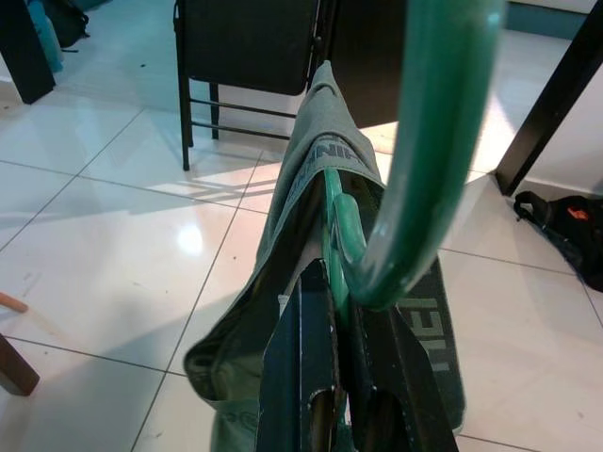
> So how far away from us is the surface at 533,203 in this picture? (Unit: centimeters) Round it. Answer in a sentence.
The surface at 533,203 is at a depth of 124 centimeters.
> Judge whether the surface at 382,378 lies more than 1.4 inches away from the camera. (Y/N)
Y.
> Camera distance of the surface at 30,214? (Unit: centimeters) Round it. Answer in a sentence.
The range from the camera to the surface at 30,214 is 104 centimeters.
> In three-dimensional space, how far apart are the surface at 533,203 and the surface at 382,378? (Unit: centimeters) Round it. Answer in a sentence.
In the real scene, the surface at 533,203 and the surface at 382,378 are separated by 139 centimeters, point to point.
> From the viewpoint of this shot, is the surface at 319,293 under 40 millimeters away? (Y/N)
N.
